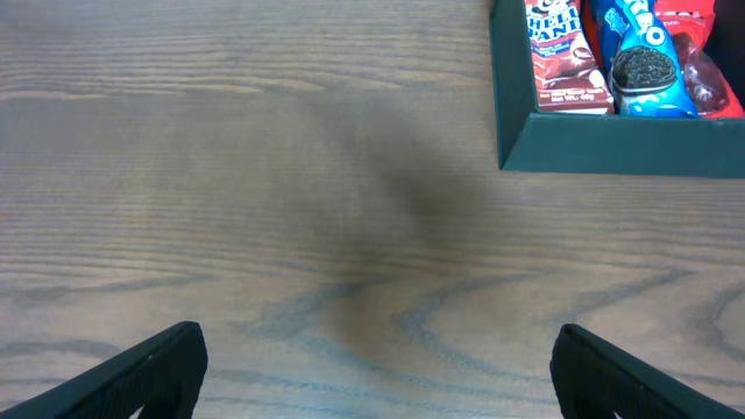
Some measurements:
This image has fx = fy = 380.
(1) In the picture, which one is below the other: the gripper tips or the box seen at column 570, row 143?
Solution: the gripper tips
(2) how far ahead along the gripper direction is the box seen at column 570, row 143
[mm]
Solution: 203
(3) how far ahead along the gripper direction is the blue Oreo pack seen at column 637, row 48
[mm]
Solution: 223
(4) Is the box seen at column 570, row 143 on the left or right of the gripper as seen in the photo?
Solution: right
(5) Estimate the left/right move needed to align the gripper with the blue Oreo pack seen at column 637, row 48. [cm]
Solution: right by 18.9
